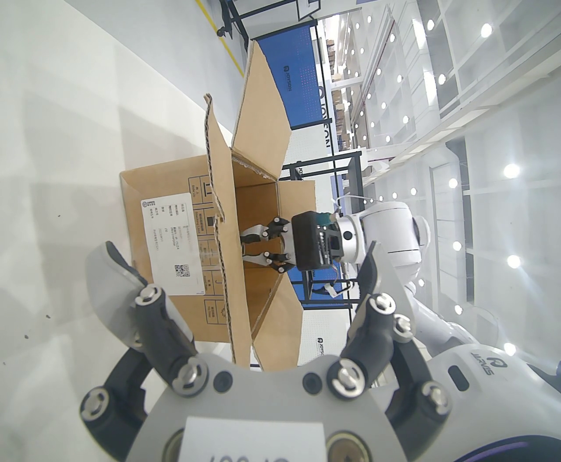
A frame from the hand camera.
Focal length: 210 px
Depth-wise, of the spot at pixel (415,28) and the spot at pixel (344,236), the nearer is the spot at pixel (344,236).
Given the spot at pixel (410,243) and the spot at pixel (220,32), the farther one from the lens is the spot at pixel (220,32).
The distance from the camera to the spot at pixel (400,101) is 14.7ft.
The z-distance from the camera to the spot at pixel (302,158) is 10.8ft.
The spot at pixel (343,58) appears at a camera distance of 14.3ft.
